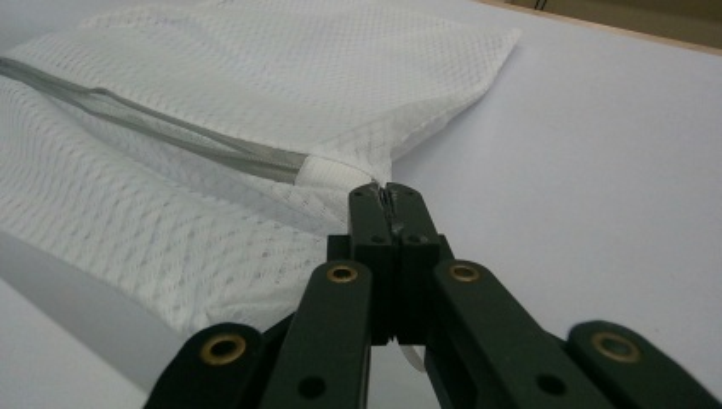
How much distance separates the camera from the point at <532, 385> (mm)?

47

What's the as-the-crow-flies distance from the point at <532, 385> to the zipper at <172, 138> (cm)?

22.3

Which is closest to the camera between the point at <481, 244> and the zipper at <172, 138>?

point at <481, 244>

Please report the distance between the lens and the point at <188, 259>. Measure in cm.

15.2

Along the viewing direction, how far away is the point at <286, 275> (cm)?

14.1

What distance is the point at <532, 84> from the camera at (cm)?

28.1

